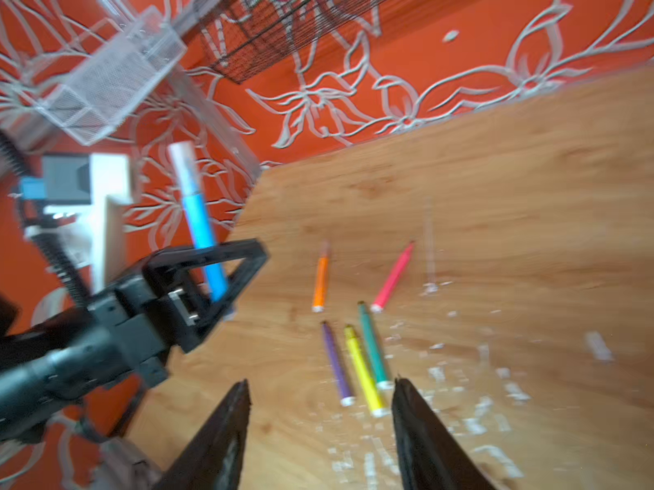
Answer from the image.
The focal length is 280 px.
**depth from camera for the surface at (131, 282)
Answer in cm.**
Roughly 16.7 cm from the viewpoint.

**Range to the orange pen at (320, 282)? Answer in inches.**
Its depth is about 19.6 in.

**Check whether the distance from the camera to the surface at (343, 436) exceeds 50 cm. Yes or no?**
no

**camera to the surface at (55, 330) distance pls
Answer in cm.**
17.5 cm, roughly.

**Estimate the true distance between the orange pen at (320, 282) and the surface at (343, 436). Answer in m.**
It comes to 0.220 m.

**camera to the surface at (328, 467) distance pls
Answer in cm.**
Depth: 35.0 cm.

